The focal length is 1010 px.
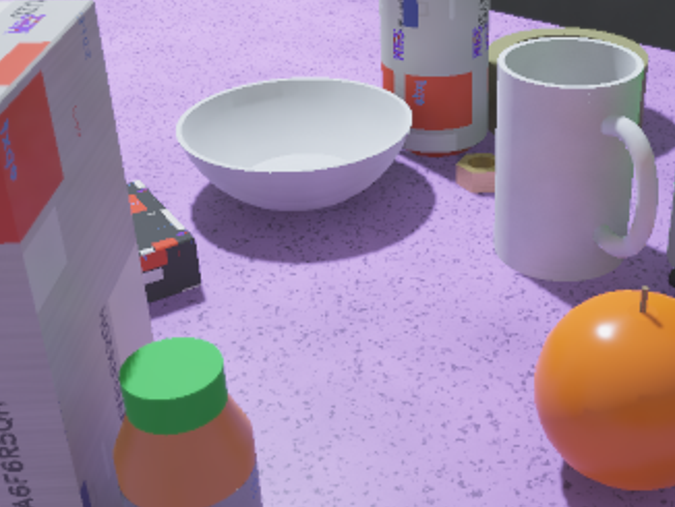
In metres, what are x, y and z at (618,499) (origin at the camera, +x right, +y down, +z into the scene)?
(0.105, 0.092, 0.373)

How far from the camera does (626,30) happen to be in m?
1.028

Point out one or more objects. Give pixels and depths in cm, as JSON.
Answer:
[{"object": "nut", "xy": [477, 172], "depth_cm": 58.0}, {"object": "bottle", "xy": [191, 491], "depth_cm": 30.5}, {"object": "bowl", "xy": [295, 139], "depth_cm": 63.8}]

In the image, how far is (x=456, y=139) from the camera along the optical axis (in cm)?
62.1

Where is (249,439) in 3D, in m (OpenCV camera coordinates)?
(-0.026, 0.057, 0.318)

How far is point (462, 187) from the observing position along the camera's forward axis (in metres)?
0.593

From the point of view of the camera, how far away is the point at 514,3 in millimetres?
1111

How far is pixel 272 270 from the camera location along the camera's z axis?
1.731 feet

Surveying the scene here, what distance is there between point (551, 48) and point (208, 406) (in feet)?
0.961

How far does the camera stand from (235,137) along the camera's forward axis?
625 mm

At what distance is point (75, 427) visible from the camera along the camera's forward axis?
0.316m

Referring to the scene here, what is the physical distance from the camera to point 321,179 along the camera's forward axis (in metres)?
0.533

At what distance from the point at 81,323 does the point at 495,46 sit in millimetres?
418
